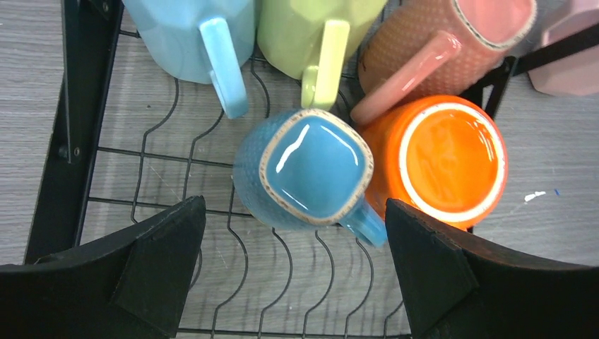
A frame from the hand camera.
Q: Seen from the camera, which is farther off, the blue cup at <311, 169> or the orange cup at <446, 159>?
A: the orange cup
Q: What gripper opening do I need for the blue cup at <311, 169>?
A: 7.4 cm
